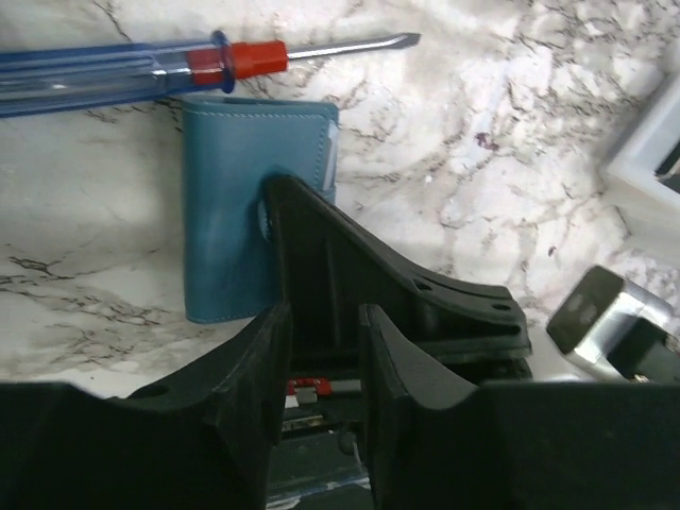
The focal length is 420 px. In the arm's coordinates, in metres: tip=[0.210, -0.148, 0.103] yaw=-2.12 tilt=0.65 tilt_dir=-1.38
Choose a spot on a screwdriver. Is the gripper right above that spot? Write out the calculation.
Screwdriver: at (74, 79)
Spot straight below the gripper: (276, 261)
Error right in the picture ≈ -0.060 m
Error up in the picture ≈ 0.076 m
Picture right, in the arm's axes = (cos(yaw), sin(yaw)) = (cos(-2.12), sin(-2.12)) = (-0.522, -0.853)
Picture up, in the arm's axes = (-sin(yaw), cos(yaw)) = (0.853, -0.522)
Move = error right · picture right + error up · picture up = -0.060 · (-0.522, -0.853) + 0.076 · (0.853, -0.522) = (0.096, 0.012) m
New position = tip + move = (0.210, -0.148) + (0.096, 0.012) = (0.306, -0.136) m
Distance to move = √(0.096² + 0.012²) = 0.097 m
Lined up (within 0.02 m)? 0.097 ≥ 0.02, so no
